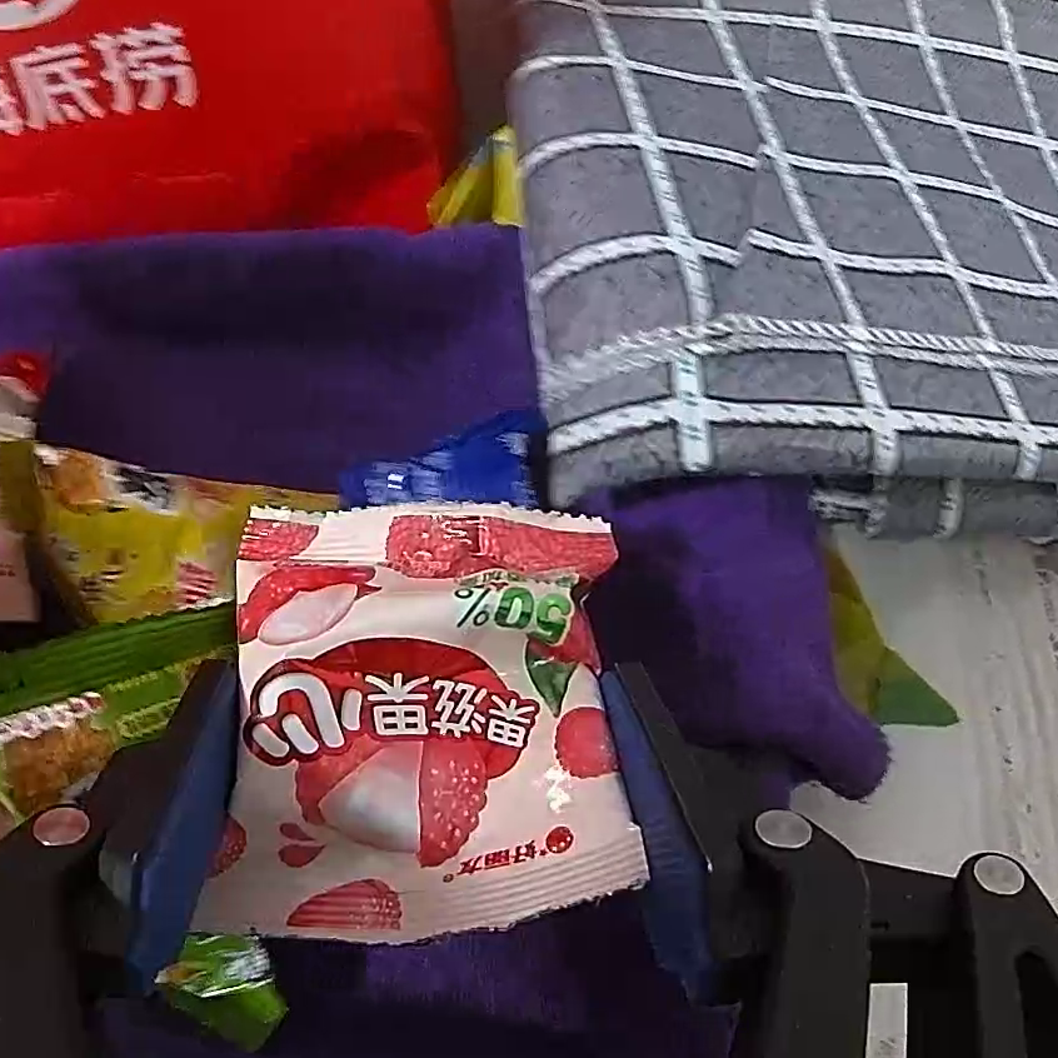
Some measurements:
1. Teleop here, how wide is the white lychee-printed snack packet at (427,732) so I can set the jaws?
about 5.2 cm
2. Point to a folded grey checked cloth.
(907,219)
